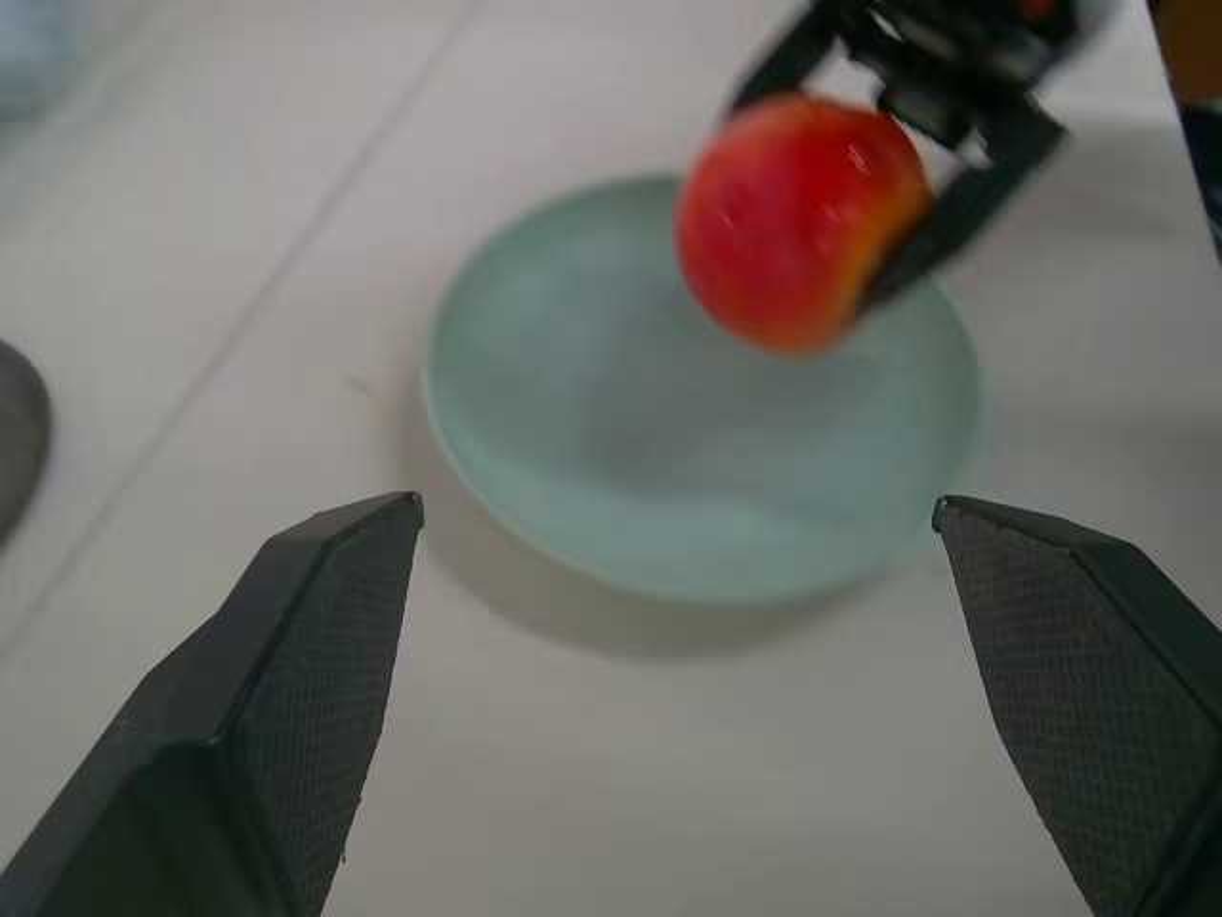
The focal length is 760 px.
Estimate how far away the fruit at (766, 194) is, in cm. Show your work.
Real size ≈ 6.0 cm
Edges: (703, 153), (875, 266)
Apparent size = √((875 − 703)² + (266 − 153)²) = 206 px
Depth = focal length × real size / apparent size = 760 × 6.0 / 206 = 22.1 cm
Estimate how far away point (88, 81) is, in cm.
40.6
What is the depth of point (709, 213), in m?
0.216
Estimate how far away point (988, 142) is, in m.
0.212
